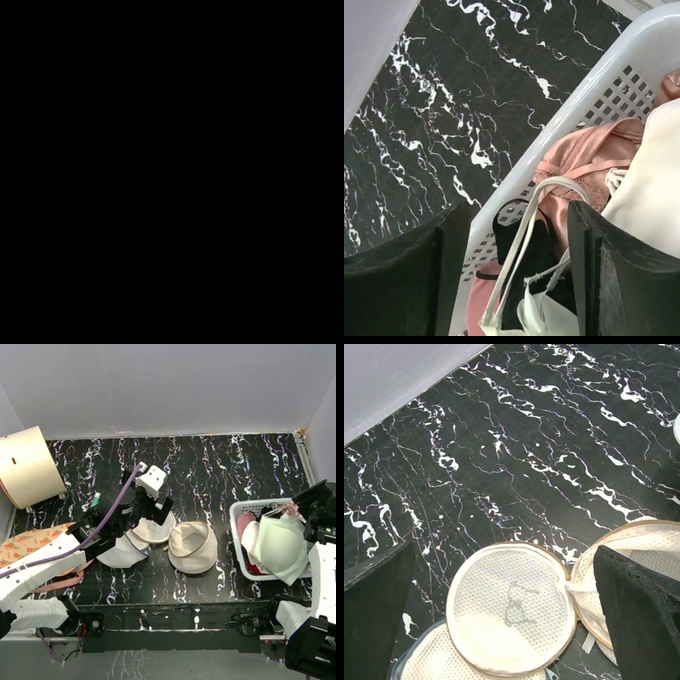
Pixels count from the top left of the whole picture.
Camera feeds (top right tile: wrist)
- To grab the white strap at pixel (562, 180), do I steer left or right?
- right
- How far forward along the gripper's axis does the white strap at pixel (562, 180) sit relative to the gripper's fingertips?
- 0.053 m
